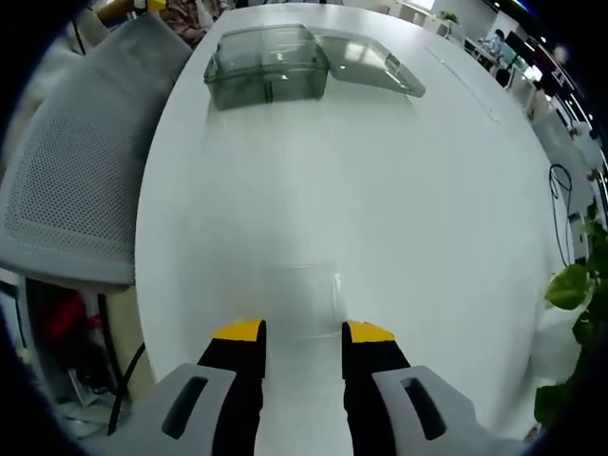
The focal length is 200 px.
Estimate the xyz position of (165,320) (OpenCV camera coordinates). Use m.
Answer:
(-0.103, 0.065, 0.112)

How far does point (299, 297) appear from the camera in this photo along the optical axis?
0.124 metres

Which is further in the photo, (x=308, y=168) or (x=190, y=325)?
(x=308, y=168)

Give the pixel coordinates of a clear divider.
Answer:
(304, 295)

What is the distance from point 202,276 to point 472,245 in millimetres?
230

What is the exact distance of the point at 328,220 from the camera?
0.454 ft

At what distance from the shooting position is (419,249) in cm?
13.7

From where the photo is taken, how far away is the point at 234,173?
0.145m

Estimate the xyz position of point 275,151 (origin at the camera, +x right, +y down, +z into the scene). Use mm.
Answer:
(-23, -65, 152)

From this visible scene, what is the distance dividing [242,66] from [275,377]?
23.8 cm

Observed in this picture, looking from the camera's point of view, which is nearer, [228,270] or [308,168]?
[228,270]

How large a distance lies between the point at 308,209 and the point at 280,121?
0.299ft

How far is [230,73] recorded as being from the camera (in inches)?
4.71

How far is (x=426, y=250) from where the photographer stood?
0.449ft

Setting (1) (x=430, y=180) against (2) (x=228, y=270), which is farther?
(1) (x=430, y=180)

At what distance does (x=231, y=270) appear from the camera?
0.413 ft

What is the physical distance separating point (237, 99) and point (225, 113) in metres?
0.021

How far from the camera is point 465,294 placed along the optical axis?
0.421ft
